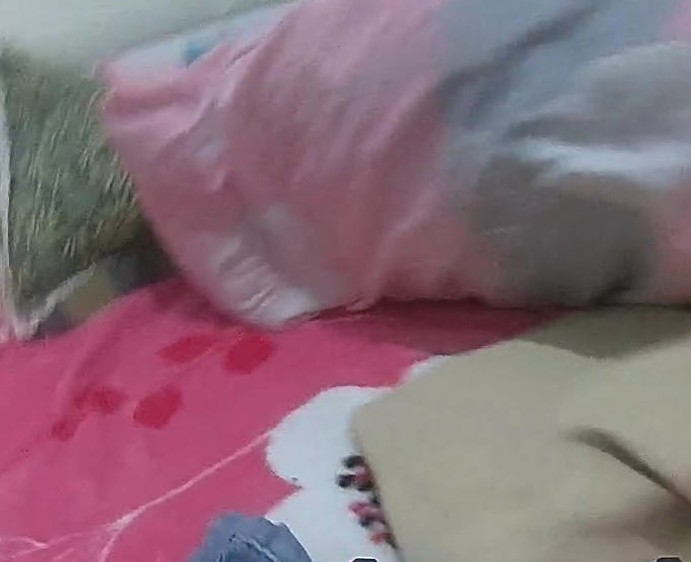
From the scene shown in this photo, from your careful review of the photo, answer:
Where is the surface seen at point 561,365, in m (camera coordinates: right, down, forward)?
(0.121, 0.047, 0.412)

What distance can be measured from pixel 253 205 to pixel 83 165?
239mm

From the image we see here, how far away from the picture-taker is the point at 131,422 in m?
0.530

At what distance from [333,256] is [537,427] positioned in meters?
0.261

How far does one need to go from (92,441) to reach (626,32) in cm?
43.3

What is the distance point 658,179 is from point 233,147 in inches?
11.49

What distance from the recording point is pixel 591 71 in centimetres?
34.3

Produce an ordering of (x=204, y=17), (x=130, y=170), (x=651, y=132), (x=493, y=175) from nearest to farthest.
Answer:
(x=651, y=132), (x=493, y=175), (x=130, y=170), (x=204, y=17)

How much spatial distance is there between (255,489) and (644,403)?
23.6 centimetres

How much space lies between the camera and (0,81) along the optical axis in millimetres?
738

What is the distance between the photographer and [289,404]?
0.500 metres

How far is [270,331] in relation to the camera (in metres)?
0.590

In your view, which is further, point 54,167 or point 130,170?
point 54,167

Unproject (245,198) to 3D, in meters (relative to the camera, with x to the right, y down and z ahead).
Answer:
(-0.073, -0.060, 0.538)

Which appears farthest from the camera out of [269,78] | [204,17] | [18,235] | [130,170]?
[204,17]

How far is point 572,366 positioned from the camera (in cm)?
41.0

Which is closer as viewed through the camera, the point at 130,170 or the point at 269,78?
the point at 269,78

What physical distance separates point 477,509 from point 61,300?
49.9cm

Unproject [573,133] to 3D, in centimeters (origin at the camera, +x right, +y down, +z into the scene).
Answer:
(10.9, -7.4, 35.5)

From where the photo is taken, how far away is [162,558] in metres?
0.397

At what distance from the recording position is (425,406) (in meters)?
0.414

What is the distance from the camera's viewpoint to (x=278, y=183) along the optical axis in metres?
0.518

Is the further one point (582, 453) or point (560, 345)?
point (560, 345)
